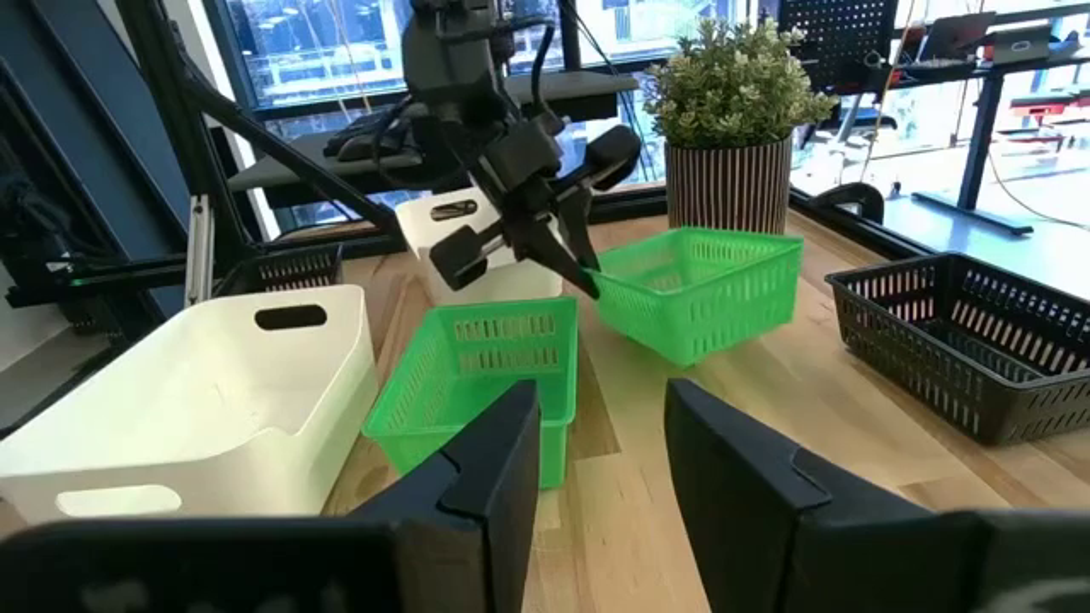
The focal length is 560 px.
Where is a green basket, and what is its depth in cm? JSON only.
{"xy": [690, 300], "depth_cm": 35.0}
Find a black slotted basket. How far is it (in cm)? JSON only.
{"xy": [975, 334], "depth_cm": 41.2}
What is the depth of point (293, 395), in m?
0.43
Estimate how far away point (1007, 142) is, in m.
3.27
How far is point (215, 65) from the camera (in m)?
2.78
